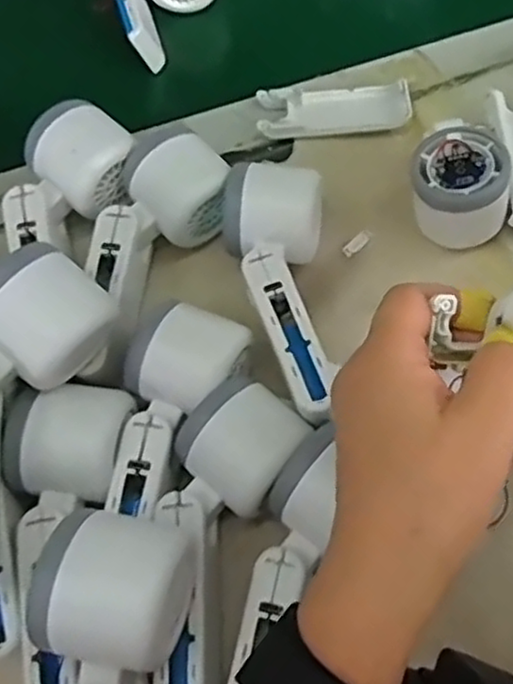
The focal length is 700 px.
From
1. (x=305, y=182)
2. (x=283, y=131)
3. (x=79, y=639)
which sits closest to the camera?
(x=79, y=639)

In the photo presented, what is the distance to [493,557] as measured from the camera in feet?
1.232

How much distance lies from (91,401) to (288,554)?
0.414ft

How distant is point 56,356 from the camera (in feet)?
1.173

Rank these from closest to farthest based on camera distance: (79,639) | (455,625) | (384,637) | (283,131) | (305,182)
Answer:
(384,637) < (79,639) < (455,625) < (305,182) < (283,131)

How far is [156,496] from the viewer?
359 millimetres

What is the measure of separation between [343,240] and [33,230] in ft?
0.616

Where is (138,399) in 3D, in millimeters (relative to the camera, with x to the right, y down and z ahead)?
(-63, 31, 395)

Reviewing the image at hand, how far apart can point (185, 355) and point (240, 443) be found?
0.188ft

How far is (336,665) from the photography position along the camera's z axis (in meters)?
0.232

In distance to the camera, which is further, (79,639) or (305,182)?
(305,182)

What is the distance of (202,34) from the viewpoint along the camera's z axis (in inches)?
22.13

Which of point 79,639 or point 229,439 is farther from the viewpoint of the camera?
point 229,439

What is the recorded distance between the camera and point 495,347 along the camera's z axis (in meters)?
0.250

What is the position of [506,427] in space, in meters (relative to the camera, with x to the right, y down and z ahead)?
(0.088, 0.030, 0.241)

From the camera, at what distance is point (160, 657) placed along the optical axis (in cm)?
29.6

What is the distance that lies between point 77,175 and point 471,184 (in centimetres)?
23.3

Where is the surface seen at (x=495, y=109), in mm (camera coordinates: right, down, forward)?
(158, -154, 447)

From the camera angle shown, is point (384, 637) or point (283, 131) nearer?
point (384, 637)

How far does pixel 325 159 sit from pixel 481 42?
15.3 centimetres

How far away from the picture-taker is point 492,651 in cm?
35.5

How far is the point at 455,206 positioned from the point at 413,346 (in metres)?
0.178

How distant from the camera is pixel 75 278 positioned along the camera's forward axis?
14.49 inches
